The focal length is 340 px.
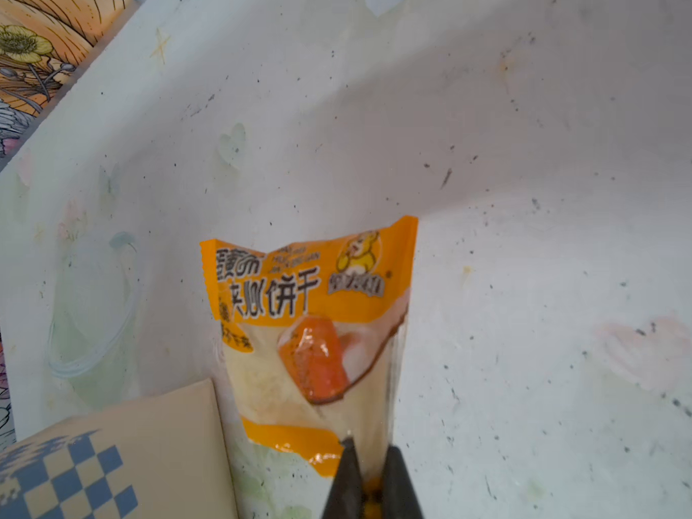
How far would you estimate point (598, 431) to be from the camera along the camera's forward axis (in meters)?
0.15

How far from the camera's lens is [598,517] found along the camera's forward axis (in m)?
0.15

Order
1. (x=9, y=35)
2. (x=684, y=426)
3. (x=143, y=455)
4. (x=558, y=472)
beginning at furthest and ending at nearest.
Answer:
(x=9, y=35) > (x=143, y=455) > (x=558, y=472) > (x=684, y=426)

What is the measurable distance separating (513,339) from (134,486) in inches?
9.24

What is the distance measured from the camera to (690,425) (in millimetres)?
136

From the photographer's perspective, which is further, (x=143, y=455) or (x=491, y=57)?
(x=143, y=455)

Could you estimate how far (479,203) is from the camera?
184 mm

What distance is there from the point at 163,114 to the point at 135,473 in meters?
0.28

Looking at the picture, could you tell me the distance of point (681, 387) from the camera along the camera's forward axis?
5.43 inches

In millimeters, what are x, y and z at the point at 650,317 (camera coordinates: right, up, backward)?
(139, -25, -144)

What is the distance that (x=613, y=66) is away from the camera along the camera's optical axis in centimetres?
15.1

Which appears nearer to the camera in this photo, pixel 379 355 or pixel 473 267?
pixel 379 355

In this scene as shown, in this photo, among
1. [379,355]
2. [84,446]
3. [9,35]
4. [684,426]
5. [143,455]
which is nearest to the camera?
[379,355]

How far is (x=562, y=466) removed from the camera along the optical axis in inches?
6.42

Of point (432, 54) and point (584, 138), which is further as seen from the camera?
point (432, 54)

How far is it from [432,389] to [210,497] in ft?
0.62

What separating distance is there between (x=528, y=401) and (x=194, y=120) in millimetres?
327

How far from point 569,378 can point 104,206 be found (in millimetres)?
463

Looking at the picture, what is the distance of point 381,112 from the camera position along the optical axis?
215 millimetres

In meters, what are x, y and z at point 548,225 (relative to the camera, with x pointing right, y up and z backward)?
(0.103, 0.016, -0.166)

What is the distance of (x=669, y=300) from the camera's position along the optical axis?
0.14 m

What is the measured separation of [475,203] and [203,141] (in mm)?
240

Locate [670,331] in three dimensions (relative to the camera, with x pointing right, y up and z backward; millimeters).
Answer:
(145, -30, -140)
